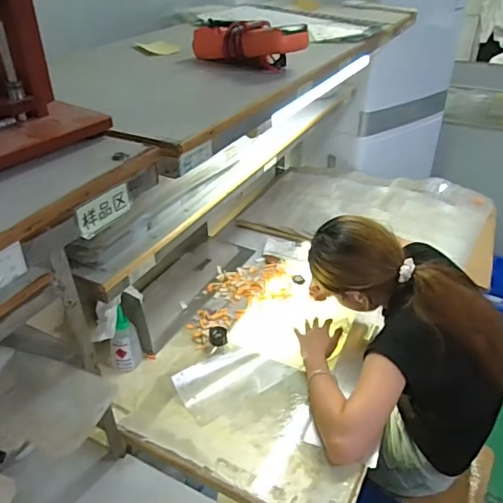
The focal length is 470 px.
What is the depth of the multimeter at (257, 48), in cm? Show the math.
Edges: (192, 38), (306, 48)
Actual size ~ 17.5 cm
Size in pixels = sqrt((306 - 192)**2 + (48 - 38)**2) = 114 px
Distance from the camera = focal length * actual size / size in pixels = 470 * 17.5 / 114 = 72.1 cm
